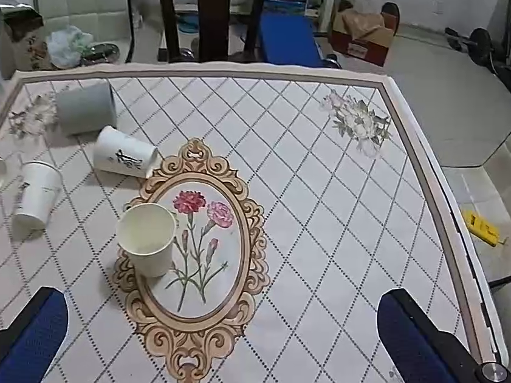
Find the depth of the plain paper cup at (x=40, y=178). 51.4 centimeters
the white printed cup at (x=121, y=153), width 5.9 centimeters
In three-dimensional space, how far apart are the plain paper cup at (x=40, y=178) and the white printed cup at (x=121, y=153)? 13.1 centimeters
